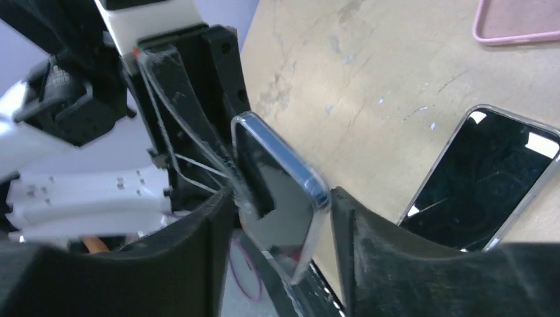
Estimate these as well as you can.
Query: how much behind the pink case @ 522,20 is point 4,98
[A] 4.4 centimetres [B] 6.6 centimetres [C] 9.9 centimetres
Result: A
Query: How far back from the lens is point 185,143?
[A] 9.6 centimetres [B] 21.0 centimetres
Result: B
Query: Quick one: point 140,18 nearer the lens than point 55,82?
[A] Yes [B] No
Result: A
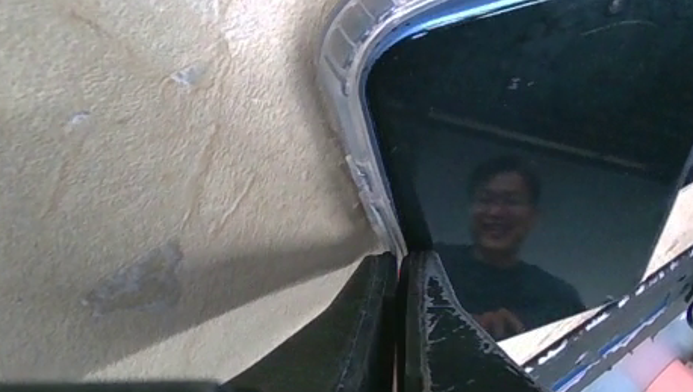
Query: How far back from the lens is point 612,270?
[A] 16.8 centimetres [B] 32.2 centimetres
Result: A
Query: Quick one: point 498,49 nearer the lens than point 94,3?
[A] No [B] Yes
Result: A
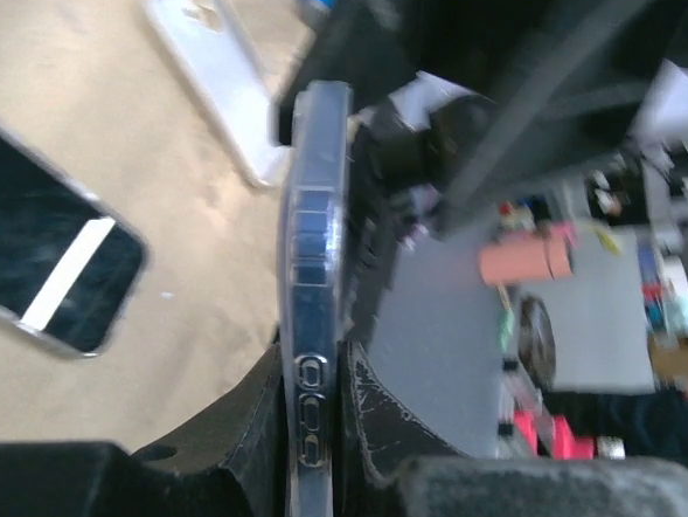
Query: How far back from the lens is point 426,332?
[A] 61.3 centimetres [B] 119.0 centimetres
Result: A
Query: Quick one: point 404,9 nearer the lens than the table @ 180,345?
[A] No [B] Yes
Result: B
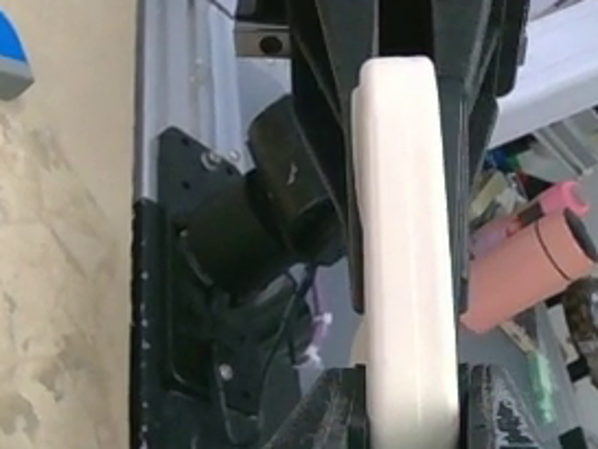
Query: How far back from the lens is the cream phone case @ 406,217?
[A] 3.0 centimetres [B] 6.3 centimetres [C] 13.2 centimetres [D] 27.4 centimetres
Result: C
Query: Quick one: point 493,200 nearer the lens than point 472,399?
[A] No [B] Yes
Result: A
